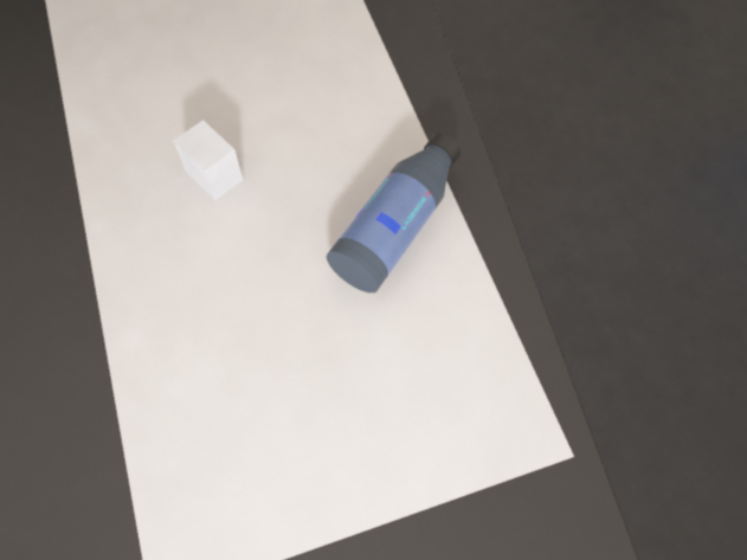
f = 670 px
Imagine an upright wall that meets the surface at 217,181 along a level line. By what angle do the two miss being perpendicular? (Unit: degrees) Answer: 90
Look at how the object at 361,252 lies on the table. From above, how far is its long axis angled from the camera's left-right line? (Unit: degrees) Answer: 57
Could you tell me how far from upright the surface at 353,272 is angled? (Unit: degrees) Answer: 0
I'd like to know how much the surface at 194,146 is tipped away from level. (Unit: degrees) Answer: 0
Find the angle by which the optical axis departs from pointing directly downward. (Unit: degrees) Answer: 26
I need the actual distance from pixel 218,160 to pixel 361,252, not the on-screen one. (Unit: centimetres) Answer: 15
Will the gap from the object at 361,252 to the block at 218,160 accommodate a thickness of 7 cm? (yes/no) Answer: Yes
